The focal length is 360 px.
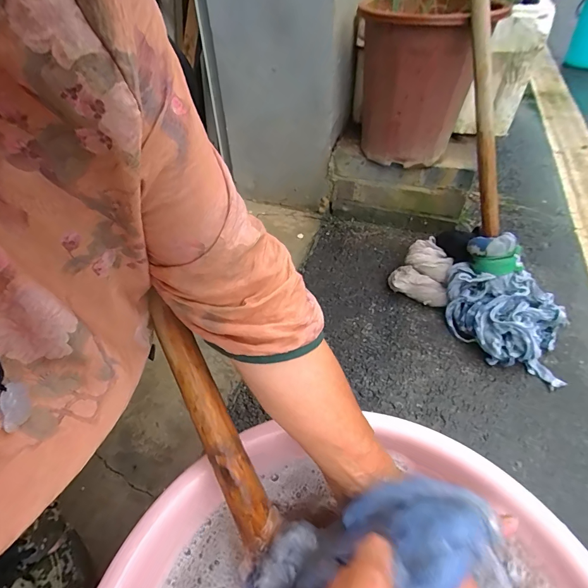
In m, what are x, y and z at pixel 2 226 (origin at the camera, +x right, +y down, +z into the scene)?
(-0.141, -0.032, 0.174)

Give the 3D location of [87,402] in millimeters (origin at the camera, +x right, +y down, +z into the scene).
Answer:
(-136, 72, 230)

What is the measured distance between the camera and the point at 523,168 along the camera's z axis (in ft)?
4.106

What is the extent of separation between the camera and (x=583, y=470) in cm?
51.0

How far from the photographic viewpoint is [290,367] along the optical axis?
288mm

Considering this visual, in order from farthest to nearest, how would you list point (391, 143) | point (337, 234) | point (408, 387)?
point (337, 234)
point (391, 143)
point (408, 387)

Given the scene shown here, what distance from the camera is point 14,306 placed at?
0.186 m

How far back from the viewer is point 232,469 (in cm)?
31.6

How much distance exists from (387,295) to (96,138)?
69.2 centimetres

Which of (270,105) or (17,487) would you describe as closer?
(17,487)

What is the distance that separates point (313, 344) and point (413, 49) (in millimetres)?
622

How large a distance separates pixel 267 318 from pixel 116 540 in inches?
15.52

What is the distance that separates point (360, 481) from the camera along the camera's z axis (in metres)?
0.311

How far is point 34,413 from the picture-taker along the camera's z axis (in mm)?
207

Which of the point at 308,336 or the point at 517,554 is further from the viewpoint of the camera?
the point at 517,554

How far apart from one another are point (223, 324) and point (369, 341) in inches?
18.09

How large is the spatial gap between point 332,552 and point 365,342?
0.436m

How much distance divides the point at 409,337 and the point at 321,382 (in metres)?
0.453

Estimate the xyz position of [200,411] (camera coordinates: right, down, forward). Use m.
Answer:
(-0.086, 0.108, 0.319)

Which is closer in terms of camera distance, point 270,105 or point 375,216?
point 270,105

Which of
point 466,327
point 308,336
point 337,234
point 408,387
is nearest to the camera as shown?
point 308,336

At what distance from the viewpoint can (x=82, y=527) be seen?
17.28 inches

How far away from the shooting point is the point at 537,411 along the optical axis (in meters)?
0.581
